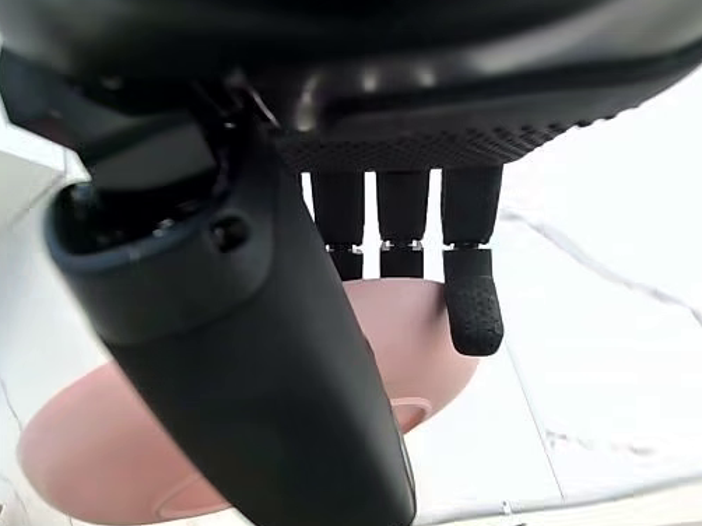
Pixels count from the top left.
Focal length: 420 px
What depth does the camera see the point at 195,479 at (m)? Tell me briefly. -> From the lens, the point at 195,479 is about 0.119 meters away.
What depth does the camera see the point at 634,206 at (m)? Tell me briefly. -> From the lens, the point at 634,206 is about 0.356 meters away.
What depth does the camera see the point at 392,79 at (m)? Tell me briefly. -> From the lens, the point at 392,79 is about 0.050 meters away.
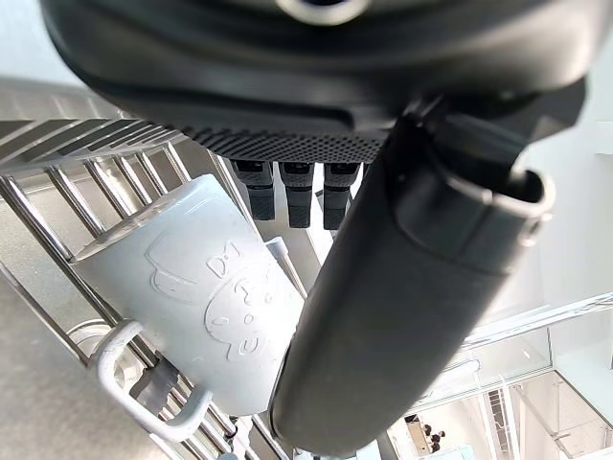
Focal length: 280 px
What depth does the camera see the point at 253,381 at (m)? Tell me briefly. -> From the lens, the point at 253,381 is about 0.151 meters away.
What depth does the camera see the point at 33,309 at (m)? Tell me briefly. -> From the lens, the point at 33,309 is about 0.127 meters away.
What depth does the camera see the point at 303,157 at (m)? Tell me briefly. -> From the lens, the point at 303,157 is about 0.084 meters away.
